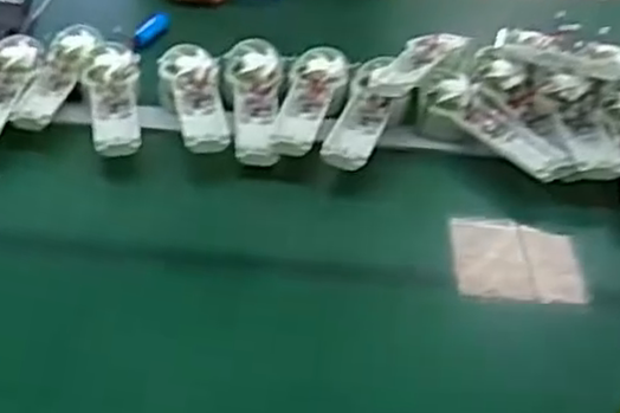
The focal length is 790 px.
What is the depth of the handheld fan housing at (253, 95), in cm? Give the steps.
Edge pixels: (252, 38), (257, 166)
Actual size ≈ 13.2 cm
Size in pixels = √((257 - 252)² + (166 - 38)²) = 128 px
Depth = focal length · actual size / size in pixels = 790 · 13.2 / 128 = 81.5 cm
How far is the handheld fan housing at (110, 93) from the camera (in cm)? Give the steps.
Edge pixels: (110, 41), (111, 157)
Actual size ≈ 11.9 cm
Size in pixels = √((111 - 110)² + (157 - 41)²) = 116 px
Depth = focal length · actual size / size in pixels = 790 · 11.9 / 116 = 81.0 cm
